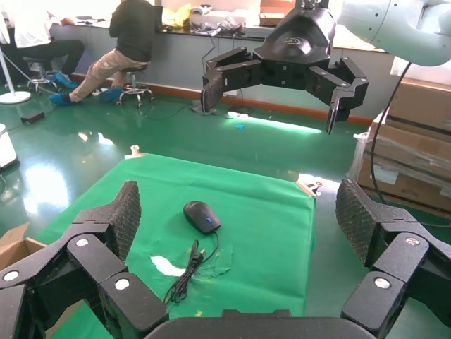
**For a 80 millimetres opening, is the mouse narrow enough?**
Yep

